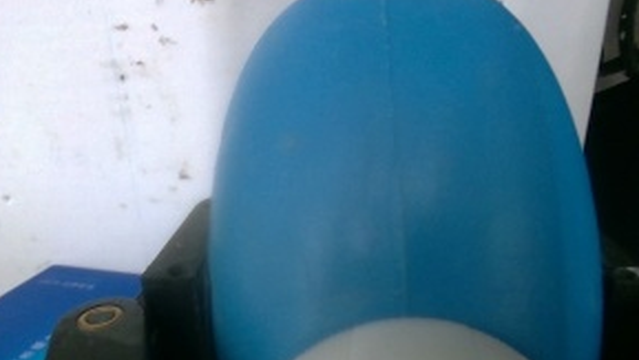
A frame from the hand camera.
The camera depth at the surface at (498, 151) is 6.9 cm.
From the lens, the surface at (113, 109) is about 33.6 cm away.
From where the picture was taken, the surface at (1, 166) is about 37.0 cm away.
Going straight from the surface at (1, 166) to the surface at (602, 168) covers 48.6 cm.
The surface at (602, 168) appears at a camera distance of 40.5 cm.
Judging by eye, the surface at (370, 162) is 6.8 cm from the camera.
Of the surface at (74, 350) and the surface at (116, 157), the lower depth value goes to the surface at (74, 350).
